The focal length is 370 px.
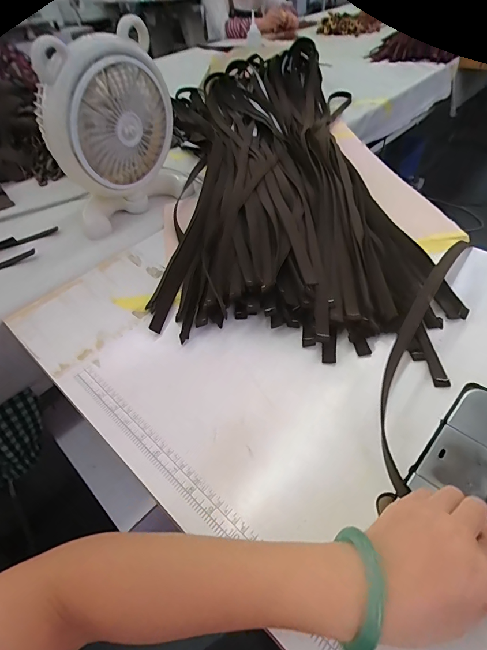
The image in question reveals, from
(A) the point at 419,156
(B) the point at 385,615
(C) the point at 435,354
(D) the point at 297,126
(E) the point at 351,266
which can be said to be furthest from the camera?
(A) the point at 419,156

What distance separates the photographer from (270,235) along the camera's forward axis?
0.50 metres

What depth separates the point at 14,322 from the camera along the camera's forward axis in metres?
0.48

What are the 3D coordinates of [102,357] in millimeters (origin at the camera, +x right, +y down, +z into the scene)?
(-172, 39, 449)

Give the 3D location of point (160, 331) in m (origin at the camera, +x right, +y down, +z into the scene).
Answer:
(-0.106, 0.008, 0.468)

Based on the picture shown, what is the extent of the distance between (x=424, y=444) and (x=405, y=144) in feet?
6.98

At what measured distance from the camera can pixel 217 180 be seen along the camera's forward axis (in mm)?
685

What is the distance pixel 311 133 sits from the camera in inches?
30.35

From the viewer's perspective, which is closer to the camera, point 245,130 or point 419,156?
point 245,130

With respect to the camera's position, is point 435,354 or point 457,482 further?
point 435,354

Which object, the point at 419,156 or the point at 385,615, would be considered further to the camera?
the point at 419,156

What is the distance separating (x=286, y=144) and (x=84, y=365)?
1.990 ft

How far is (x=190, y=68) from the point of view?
1.45 metres

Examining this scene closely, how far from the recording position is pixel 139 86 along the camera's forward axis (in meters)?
0.60

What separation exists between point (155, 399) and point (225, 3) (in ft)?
8.10

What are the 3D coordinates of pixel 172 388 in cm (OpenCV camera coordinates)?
(-7.7, 6.9, 40.4)

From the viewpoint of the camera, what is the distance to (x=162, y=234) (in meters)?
0.63

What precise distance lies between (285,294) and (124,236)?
0.35m

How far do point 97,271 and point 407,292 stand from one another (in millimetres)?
440

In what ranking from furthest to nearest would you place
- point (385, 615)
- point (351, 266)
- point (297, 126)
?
point (297, 126), point (351, 266), point (385, 615)

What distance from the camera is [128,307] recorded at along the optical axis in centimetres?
49.7

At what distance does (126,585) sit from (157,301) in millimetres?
328

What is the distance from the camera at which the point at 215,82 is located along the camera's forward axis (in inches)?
41.67
